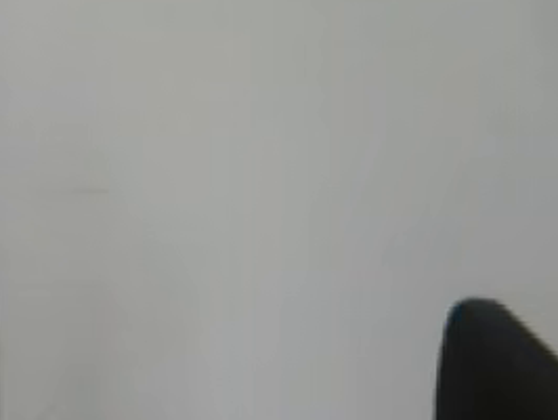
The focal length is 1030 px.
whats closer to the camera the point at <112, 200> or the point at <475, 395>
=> the point at <475, 395>
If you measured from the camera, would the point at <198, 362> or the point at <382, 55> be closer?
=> the point at <198, 362>
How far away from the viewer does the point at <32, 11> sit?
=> 0.451 m
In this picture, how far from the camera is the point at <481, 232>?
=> 0.422 m
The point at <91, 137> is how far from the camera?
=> 0.417 m
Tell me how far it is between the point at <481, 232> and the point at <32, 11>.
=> 0.215 m
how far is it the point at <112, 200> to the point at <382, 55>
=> 0.146 m
